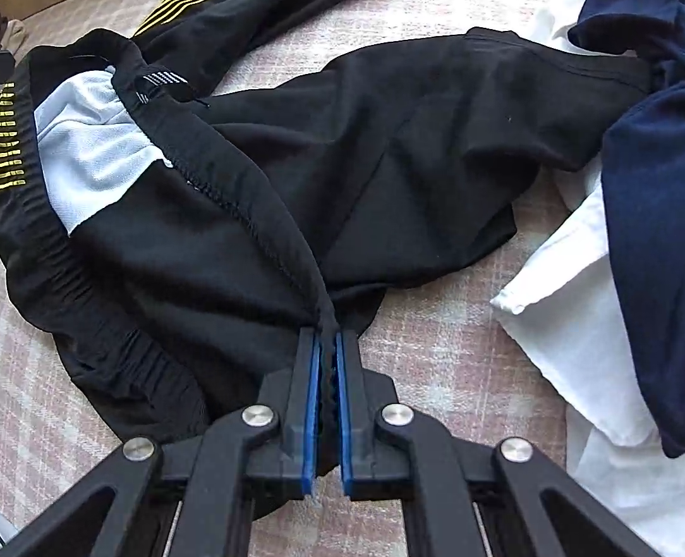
<question>For this image, determine the depth of the spot at pixel (218, 454). Measure in meters.</question>
<answer>0.067 metres.</answer>
<question>Would the spot at pixel (581, 337) be farther from the viewpoint than the spot at pixel (378, 264)?</question>
<answer>No.</answer>
<question>Which lies at the greater depth: the spot at pixel (290, 485) or the spot at pixel (598, 208)?</question>
<answer>The spot at pixel (598, 208).</answer>
<question>What's the depth to the spot at pixel (612, 458) in meters?</question>
<answer>0.115 metres.</answer>
